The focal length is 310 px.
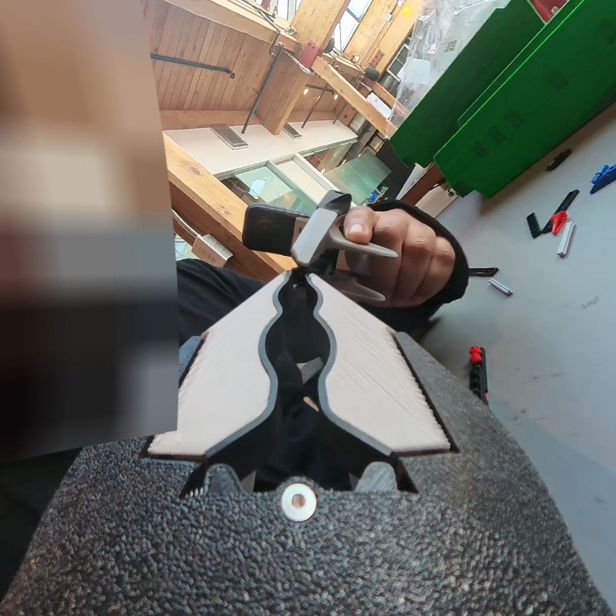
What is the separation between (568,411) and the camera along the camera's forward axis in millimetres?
147

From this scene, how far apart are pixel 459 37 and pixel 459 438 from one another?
728mm

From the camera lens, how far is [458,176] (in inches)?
17.49

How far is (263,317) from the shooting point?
0.339ft

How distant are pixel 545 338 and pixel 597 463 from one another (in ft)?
0.27

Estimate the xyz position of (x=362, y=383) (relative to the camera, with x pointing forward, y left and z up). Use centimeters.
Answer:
(8.0, -1.4, -1.9)

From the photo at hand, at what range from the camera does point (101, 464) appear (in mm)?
60

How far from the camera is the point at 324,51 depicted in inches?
193.62

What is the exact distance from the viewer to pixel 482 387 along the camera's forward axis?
19.5 centimetres

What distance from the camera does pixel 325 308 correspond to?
109 mm

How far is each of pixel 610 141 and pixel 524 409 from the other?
0.959ft

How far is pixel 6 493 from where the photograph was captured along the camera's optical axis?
21.7cm

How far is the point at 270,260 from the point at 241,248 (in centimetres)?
10.0

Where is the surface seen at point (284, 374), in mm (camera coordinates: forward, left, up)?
(370, 30, -80)

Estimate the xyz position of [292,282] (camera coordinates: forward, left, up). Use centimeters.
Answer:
(13.8, 0.8, 1.2)

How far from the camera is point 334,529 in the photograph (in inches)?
1.92

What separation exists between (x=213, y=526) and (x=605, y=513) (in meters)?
0.14
